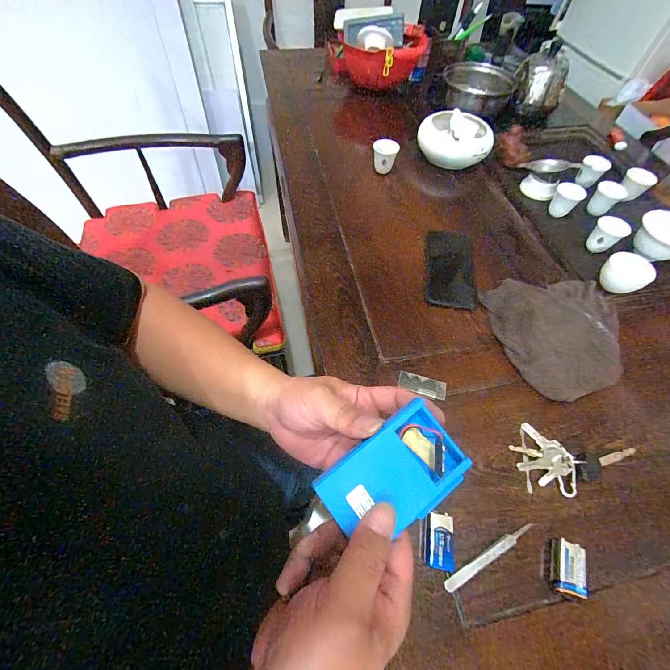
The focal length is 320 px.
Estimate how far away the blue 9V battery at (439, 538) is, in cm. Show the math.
Edges: (438, 512), (438, 570)
Actual span parallel to the image plane ≈ 5.7 cm
Apparent span = 570 − 512 = 58 px
Depth = focal length × actual span ÷ apparent span = 320 × 5.7 ÷ 58 = 31.4 cm
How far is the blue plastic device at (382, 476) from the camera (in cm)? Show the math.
Edges: (336, 524), (446, 433)
Actual span parallel to the image plane ≈ 10.5 cm
Apparent span = √((446 − 336)² + (524 − 433)²) = 143 px
Depth = focal length × actual span ÷ apparent span = 320 × 10.5 ÷ 143 = 23.5 cm
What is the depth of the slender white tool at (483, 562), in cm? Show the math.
Edges: (445, 589), (531, 523)
Actual span parallel to the image plane ≈ 10.8 cm
Apparent span = √((531 − 445)² + (589 − 523)²) = 108 px
Depth = focal length × actual span ÷ apparent span = 320 × 10.8 ÷ 108 = 32.0 cm
